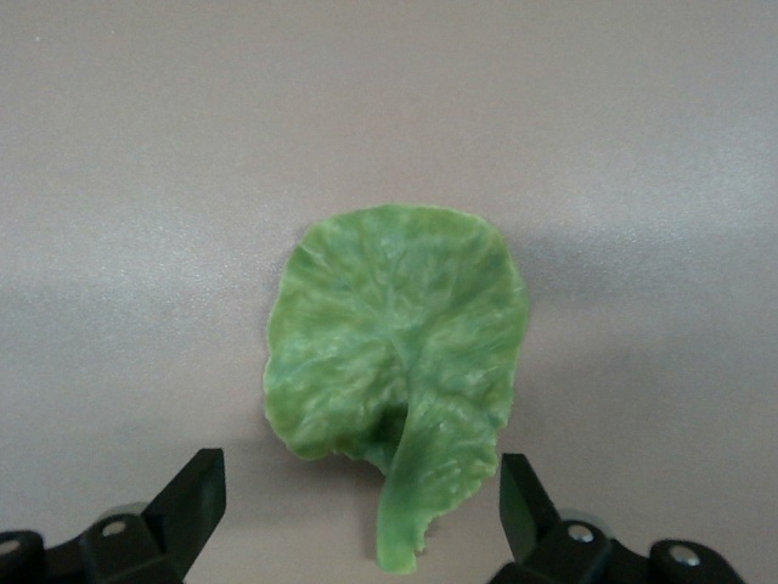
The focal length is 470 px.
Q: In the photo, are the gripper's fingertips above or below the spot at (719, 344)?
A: below
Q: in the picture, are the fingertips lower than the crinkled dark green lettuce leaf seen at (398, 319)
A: yes
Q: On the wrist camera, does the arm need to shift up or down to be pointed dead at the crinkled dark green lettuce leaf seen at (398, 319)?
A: up
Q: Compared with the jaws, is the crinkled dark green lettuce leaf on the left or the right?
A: right
